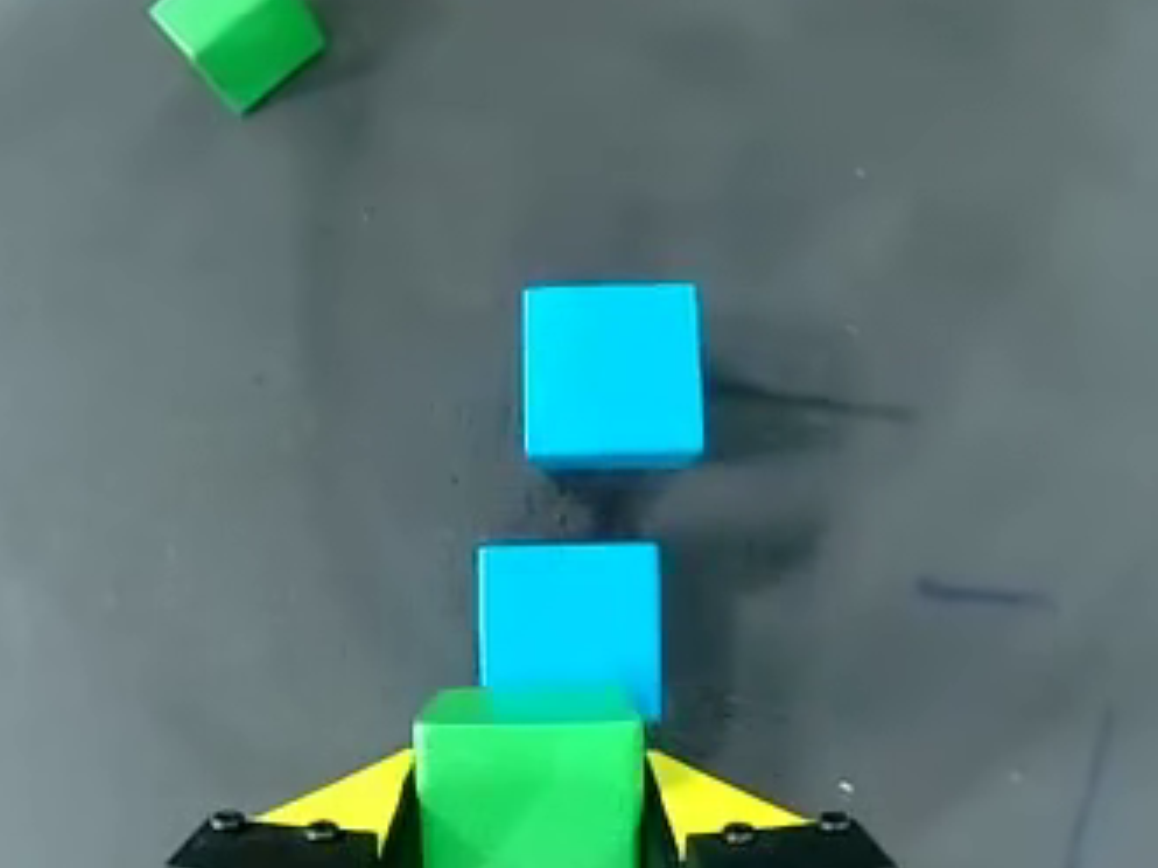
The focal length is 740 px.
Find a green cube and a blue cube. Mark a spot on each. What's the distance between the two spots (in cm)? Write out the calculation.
Green cube: at (236, 12), depth ≈ 13.5 cm
Blue cube: at (610, 351), depth ≈ 12.3 cm
Difference in the image plane ≈ 12.3 cm
Depth difference = 13.5 - 12.3 = 1.2 cm
Distance = sqrt(difference in the image plane^2 + depth difference^2) = sqrt(12.3^2 + 1.2^2) = 12.4 cm
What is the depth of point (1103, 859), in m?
0.135
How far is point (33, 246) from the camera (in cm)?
16.7
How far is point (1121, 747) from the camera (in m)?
0.137
